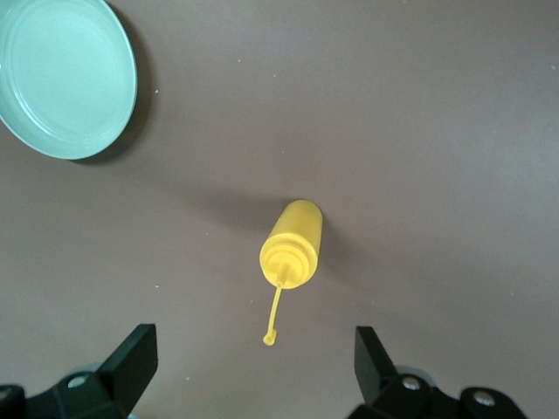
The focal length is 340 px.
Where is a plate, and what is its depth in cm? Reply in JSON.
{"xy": [68, 78], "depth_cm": 40.5}
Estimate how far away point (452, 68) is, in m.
0.344
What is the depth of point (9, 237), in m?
0.487
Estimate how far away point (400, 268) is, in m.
0.406
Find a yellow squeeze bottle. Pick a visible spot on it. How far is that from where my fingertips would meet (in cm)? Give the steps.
Where the fingertips would meet: pixel (259, 334), depth: about 16.4 cm
Yellow squeeze bottle: pixel (290, 250), depth: about 26.6 cm
Forward = object depth - fingertip depth = 26.6 - 16.4 = 10.2 cm
Right of the fingertips: about 1.8 cm
Down from the fingertips: about -2.8 cm
Straight-line distance = sqrt(forward^2 + right^2 + down^2) = sqrt(10.2^2 + 1.8^2 + (-2.8)^2) = 10.7 cm
